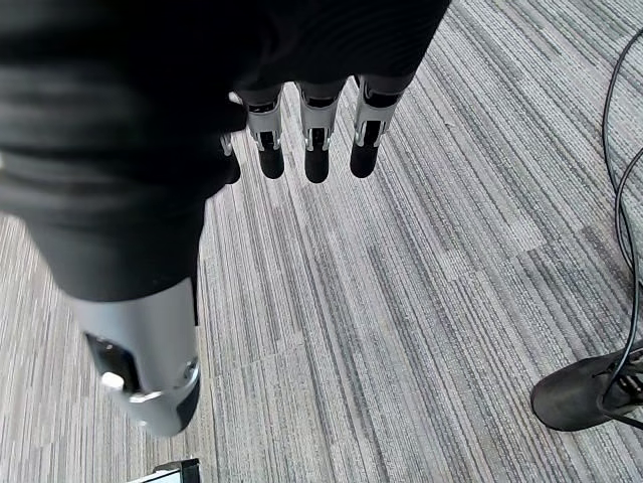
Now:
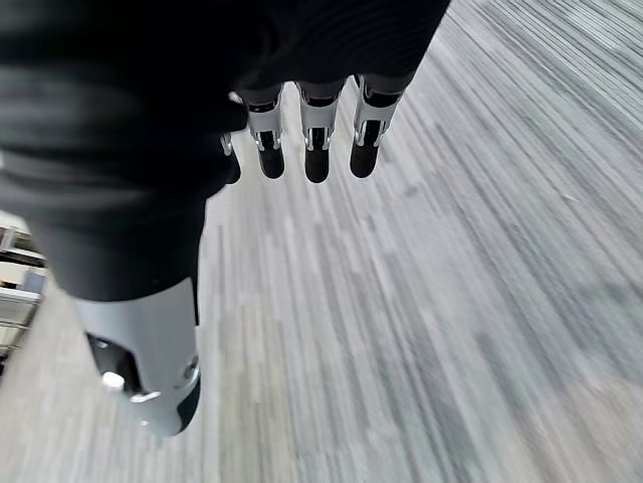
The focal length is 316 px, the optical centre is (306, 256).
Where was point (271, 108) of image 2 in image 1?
on the gripper
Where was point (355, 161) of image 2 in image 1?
on the gripper
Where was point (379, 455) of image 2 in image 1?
[296, 359]
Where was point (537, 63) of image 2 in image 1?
out of view
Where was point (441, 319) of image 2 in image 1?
[354, 232]
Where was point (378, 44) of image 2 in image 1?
on the gripper
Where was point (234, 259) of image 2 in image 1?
hidden
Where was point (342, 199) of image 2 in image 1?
hidden
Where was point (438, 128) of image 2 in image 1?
hidden
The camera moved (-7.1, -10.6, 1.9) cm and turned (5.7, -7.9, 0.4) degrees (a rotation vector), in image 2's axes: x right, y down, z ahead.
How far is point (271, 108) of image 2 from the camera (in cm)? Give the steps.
Match in image 1: it moves with the camera, so can't triangulate
Estimated depth ≈ 13.8 cm
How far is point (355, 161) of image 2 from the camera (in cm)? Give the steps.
Match in image 1: it moves with the camera, so can't triangulate
Estimated depth ≈ 21.6 cm
